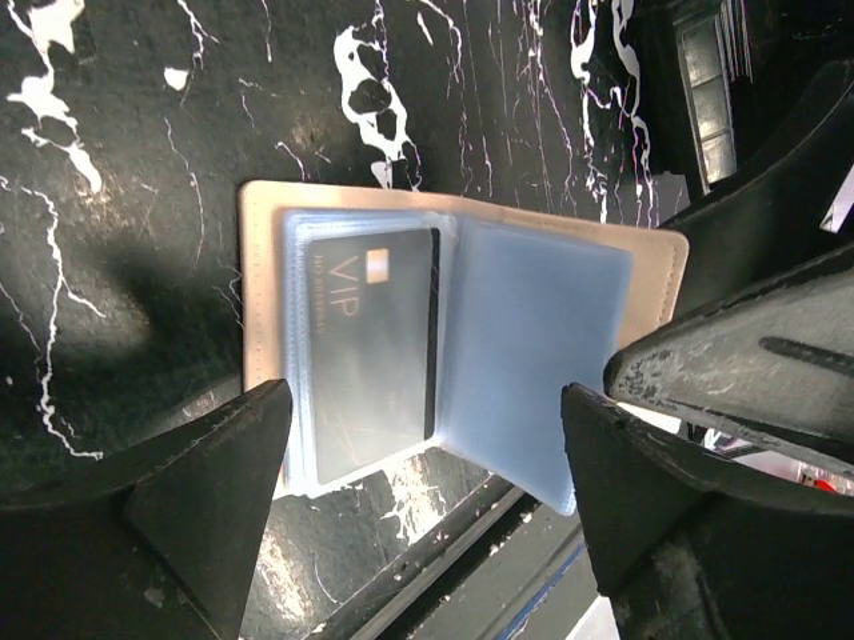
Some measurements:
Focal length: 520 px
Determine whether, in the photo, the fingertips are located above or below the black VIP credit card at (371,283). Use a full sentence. The fingertips appear below the black VIP credit card at (371,283) in the photo.
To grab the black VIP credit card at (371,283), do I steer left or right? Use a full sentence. In this image, the black VIP credit card at (371,283) sits on the gripper's left.
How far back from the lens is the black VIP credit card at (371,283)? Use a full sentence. The distance between the lens and the black VIP credit card at (371,283) is 7.1in.
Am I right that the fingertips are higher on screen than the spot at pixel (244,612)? Yes.
